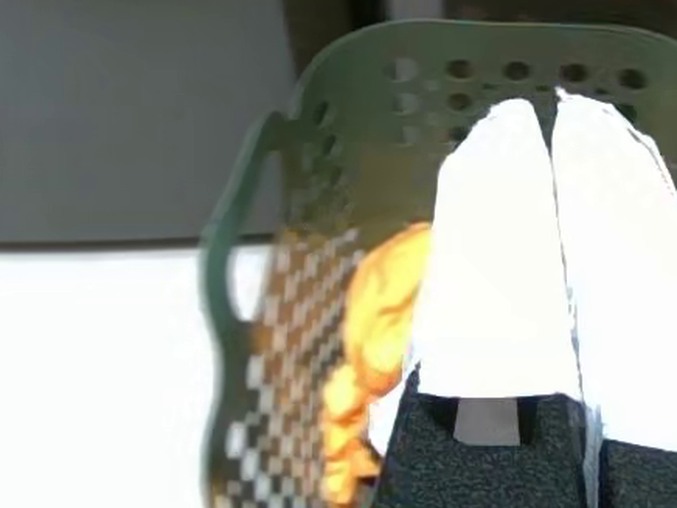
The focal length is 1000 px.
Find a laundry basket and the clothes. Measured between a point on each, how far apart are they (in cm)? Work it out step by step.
Laundry basket: pixel (354, 121), depth ≈ 68.5 cm
Clothes: pixel (376, 306), depth ≈ 72.0 cm
Difference in the image plane ≈ 13.2 cm
Depth difference = 72.0 - 68.5 = 3.5 cm
Distance = sqrt(difference in the image plane^2 + depth difference^2) = sqrt(13.2^2 + 3.5^2) = 13.7 cm
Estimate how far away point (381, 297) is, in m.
0.725
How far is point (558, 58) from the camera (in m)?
0.675
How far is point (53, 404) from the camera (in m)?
0.813
